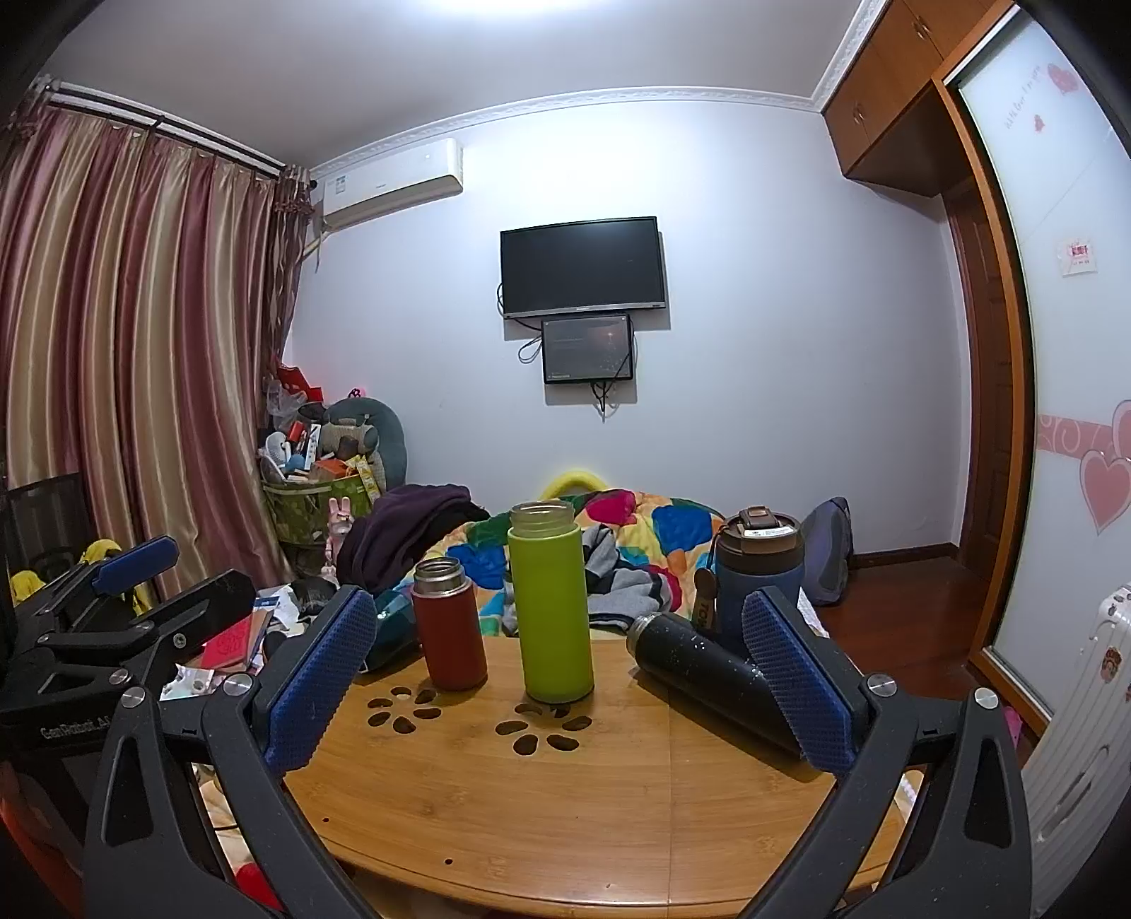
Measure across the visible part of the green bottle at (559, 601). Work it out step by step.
Real size ≈ 6.0 cm
Edge pixels: (515, 606), (586, 598)
Apparent size = √((586 - 515)² + (606 - 598)²) = 71 px
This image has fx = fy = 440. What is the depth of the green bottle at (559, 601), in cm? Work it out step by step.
Distance = focal length × real size / apparent size = 440 × 6.0 / 71 = 37.2 cm
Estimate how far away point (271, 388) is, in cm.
199.2
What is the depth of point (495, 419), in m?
2.074
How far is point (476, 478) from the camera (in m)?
2.142
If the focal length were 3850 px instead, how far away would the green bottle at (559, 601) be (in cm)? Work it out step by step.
Distance = focal length × real size / apparent size = 3850 × 6.0 / 71 = 325.4 cm
